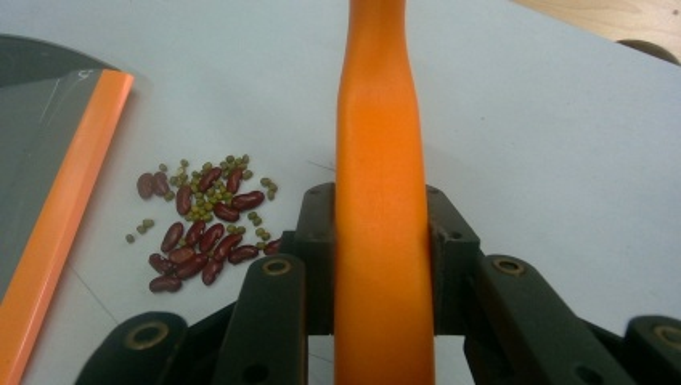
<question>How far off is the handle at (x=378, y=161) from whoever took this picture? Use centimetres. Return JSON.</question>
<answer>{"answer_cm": 9.1}</answer>
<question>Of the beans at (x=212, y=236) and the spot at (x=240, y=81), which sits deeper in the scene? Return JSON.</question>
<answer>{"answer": "spot at (x=240, y=81)"}</answer>
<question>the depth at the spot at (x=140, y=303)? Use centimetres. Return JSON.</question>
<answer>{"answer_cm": 16.3}</answer>
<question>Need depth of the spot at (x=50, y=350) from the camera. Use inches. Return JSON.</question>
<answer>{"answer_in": 6.2}</answer>
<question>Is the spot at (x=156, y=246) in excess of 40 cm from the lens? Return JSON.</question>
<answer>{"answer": false}</answer>
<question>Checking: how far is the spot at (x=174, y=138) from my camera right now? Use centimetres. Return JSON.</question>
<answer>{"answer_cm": 20.4}</answer>
